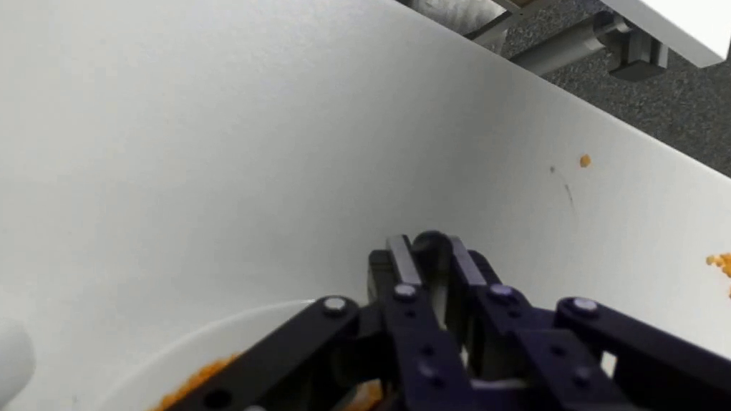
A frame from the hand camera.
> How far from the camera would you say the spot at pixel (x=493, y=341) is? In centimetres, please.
11.6cm
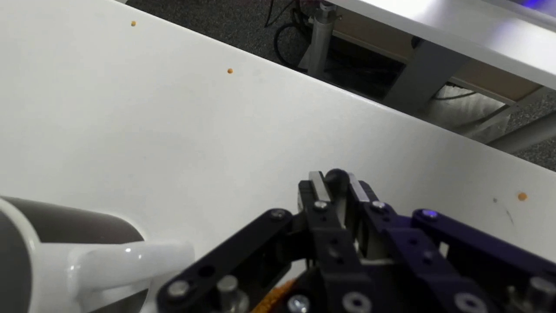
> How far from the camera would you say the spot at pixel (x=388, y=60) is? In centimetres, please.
78.3cm
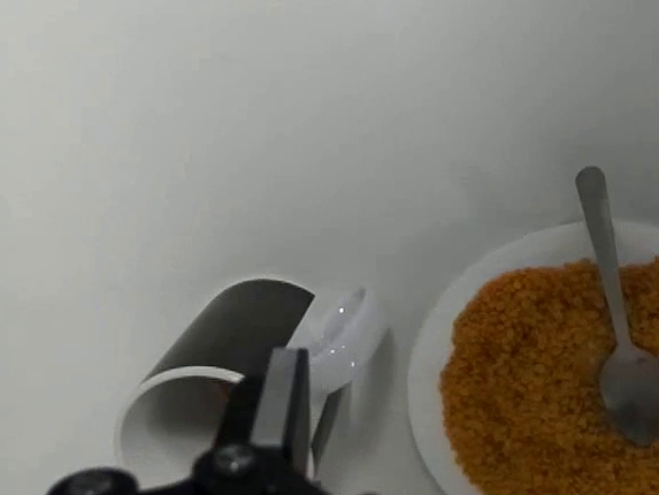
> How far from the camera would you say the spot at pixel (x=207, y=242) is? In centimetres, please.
40.5cm
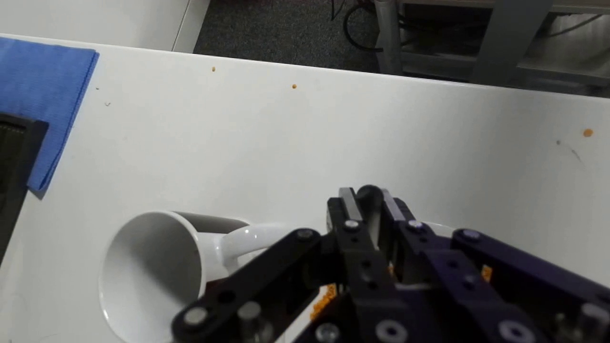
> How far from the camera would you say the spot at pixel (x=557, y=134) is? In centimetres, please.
23.9cm
